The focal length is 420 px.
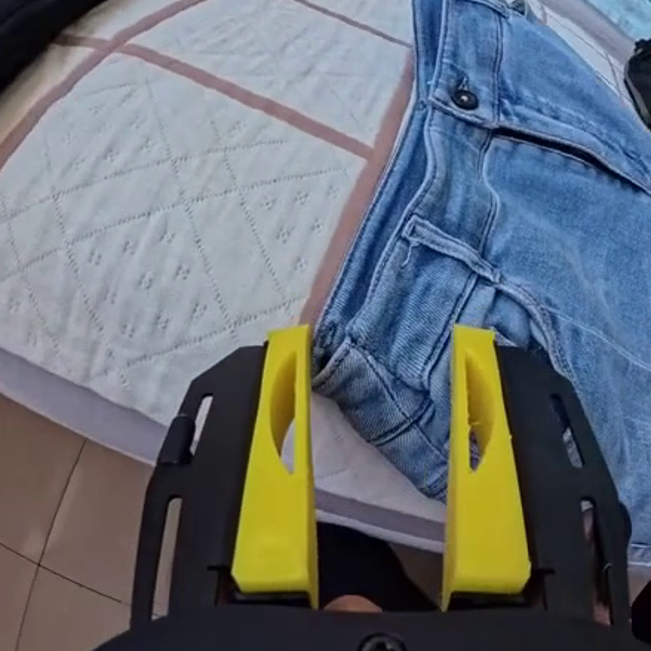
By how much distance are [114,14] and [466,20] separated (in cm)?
27.5

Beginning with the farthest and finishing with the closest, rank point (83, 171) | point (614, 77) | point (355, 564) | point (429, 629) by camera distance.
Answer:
1. point (614, 77)
2. point (355, 564)
3. point (83, 171)
4. point (429, 629)

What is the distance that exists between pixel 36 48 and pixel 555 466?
12.93 inches

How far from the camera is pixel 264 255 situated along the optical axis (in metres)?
0.206

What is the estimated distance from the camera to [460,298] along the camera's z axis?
19.8 cm

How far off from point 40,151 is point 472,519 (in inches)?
10.02

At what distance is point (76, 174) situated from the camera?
0.623ft

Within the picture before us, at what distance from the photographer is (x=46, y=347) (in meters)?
0.191

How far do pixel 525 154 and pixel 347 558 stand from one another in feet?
1.094

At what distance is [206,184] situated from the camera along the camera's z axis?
8.20 inches

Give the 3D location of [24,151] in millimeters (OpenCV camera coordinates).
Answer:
(-168, -95, 184)

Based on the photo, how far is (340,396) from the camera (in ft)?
0.618

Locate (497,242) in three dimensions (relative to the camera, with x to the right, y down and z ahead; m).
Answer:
(0.097, -0.048, 0.219)

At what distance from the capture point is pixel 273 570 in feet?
0.206

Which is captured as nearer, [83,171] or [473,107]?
[83,171]

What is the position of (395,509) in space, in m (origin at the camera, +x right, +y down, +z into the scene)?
(0.039, 0.106, 0.224)

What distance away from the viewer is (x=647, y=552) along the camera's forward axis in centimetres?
22.0

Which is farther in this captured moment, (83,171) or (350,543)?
(350,543)

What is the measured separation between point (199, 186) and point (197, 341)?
0.081 meters

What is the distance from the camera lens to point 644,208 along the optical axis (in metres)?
0.263

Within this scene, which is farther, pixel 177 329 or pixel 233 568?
pixel 177 329

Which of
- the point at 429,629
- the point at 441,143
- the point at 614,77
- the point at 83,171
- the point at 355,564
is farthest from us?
the point at 614,77

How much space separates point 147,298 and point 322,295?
3.39 inches
